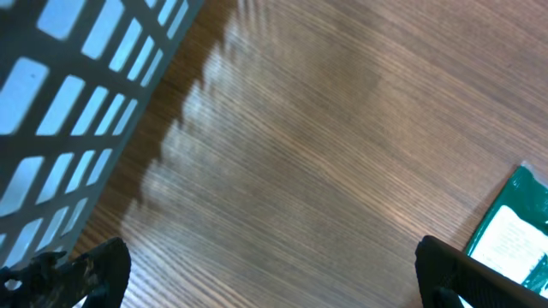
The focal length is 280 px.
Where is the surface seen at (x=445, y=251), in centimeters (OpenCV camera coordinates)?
(4.8, 2.7, 7.7)

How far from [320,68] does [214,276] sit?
0.664 ft

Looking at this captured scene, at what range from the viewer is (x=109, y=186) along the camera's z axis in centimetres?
23.8

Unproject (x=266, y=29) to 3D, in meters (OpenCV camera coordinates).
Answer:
(-0.007, -0.109, 0.240)

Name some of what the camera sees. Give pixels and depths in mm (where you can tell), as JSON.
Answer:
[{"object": "green flat package", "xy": [514, 239], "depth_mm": 236}, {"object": "mesh basket", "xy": [77, 102]}]

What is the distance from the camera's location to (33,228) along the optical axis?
0.167 m

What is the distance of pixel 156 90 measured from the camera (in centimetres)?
23.9

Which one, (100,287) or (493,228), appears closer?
(100,287)

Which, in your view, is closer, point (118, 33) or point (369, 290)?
point (118, 33)

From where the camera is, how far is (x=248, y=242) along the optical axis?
0.240 m

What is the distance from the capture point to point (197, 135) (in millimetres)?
240

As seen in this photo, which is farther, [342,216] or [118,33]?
[342,216]

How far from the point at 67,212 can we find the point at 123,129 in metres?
0.072

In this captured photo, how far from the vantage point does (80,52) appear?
5.27 inches

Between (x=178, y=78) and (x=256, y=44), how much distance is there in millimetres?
73

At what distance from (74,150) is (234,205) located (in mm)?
122

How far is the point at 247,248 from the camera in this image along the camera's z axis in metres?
0.240

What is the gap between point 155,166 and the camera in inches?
9.41
